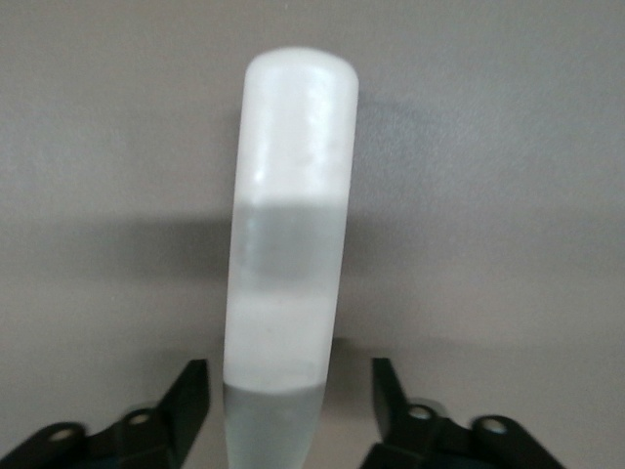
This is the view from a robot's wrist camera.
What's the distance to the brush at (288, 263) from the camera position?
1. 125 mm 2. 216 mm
1.
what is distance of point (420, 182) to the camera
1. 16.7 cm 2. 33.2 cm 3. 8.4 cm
1.
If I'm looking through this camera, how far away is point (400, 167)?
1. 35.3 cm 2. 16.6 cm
2.
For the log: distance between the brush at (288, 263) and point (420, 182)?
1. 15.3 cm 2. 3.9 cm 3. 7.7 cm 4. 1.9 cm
3.
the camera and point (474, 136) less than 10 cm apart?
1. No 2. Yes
1.
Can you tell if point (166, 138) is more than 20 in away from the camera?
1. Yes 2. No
2.
